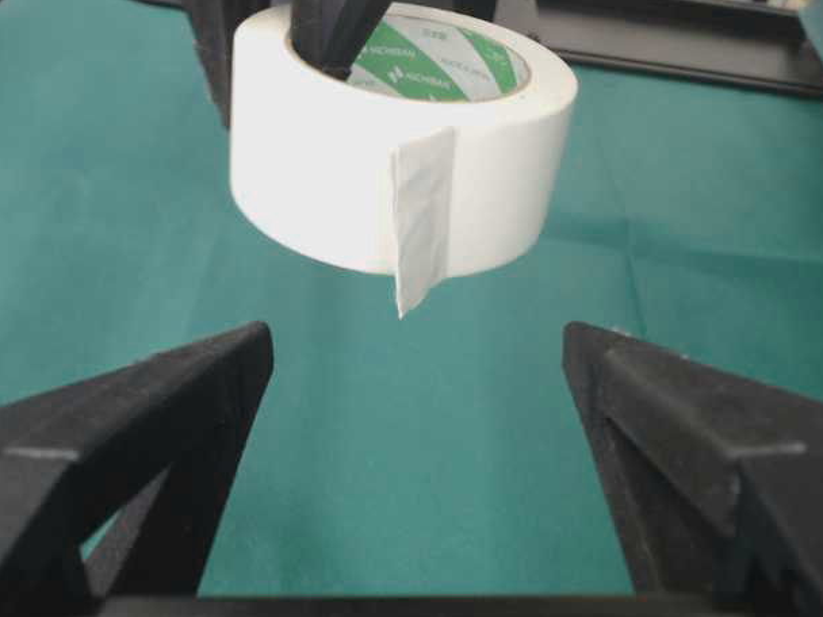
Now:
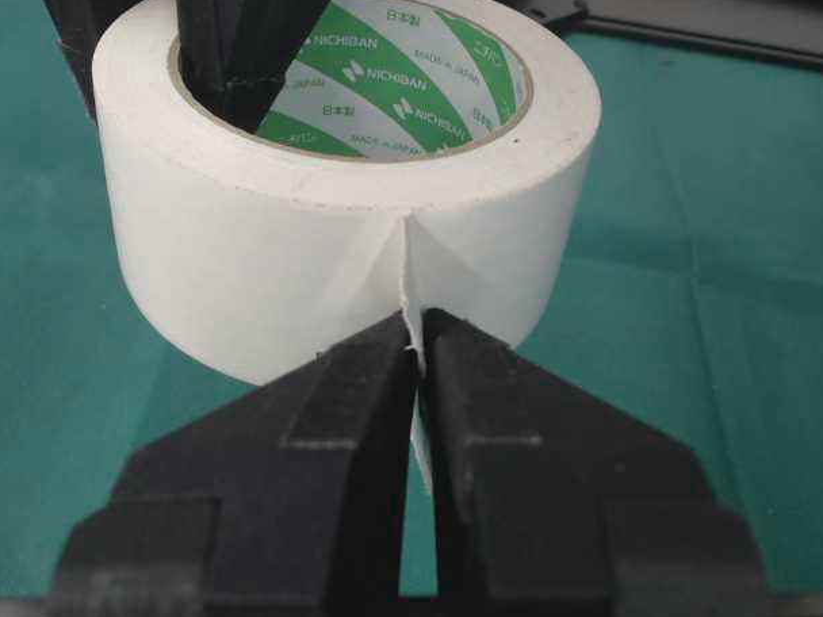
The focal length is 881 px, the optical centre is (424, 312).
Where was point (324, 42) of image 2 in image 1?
[376, 52]
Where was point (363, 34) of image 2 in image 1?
[404, 46]
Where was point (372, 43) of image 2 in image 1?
[411, 54]
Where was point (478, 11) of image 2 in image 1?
[488, 29]
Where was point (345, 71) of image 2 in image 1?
[390, 74]
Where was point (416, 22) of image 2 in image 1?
[443, 37]
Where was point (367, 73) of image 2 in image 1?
[406, 76]
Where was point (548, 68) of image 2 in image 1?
[538, 63]
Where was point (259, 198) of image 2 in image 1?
[356, 128]
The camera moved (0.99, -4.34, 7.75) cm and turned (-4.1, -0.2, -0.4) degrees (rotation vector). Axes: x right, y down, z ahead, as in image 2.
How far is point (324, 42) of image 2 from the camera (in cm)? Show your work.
Same point in image 1: (376, 52)
Lens distortion: small
With the camera's turn undone = (376, 52) rotated by (4.1, 0.2, 0.4) degrees = (380, -18)
Shift in y = -18 − 42 = -60 px
Pixels from centre = -18 − 312 = -330 px
Depth = (focal length × move down − pixels from centre × move ahead) ÷ shift = (881 × (-4.34) − (-330) × 7.75) ÷ (-60) = (-3823.54 − (-2557.5)) ÷ (-60) = -1266.04 ÷ (-60) = 21.1 cm
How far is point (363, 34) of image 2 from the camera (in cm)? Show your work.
Same point in image 1: (404, 46)
Lens distortion: small
With the camera's turn undone = (404, 46) rotated by (4.1, 0.2, 0.4) degrees = (409, -25)
Shift in y = -25 − 34 = -59 px
Pixels from centre = -25 − 312 = -337 px
Depth = (focal length × move down − pixels from centre × move ahead) ÷ shift = (881 × (-4.34) − (-337) × 7.75) ÷ (-59) = (-3823.54 − (-2611.75)) ÷ (-59) = -1211.79 ÷ (-59) = 20.5 cm
